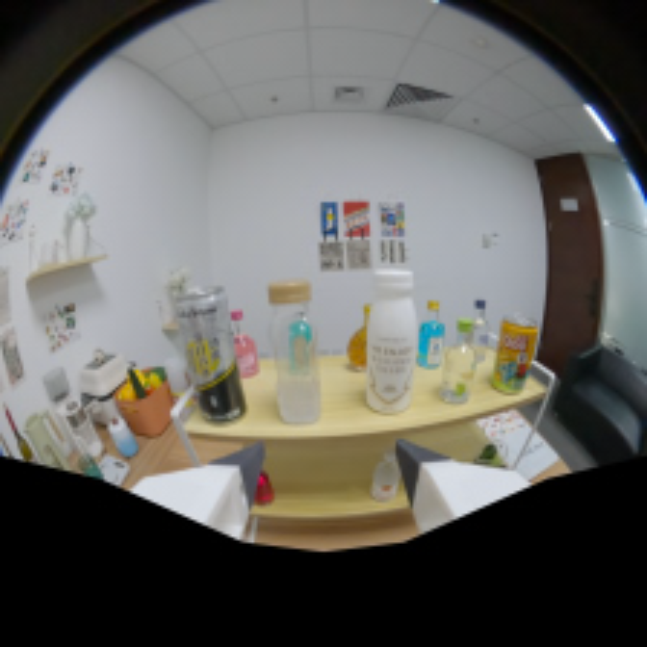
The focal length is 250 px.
Prompt: If I poke the right side of the white bottle seen at <391, 339>, as seen in the image, does it move closer to the colourful can seen at <518, 339>?
Response: no

Prompt: Should someone behind the camera, looking the same way, grab the blue bottle seen at <431, 333> with their right or left hand if they want to reach across their body?
Response: left

Prompt: Which horizontal direction in the camera image points from the colourful can seen at <518, 339> toward the white bottle seen at <391, 339>: right or left?
Response: left

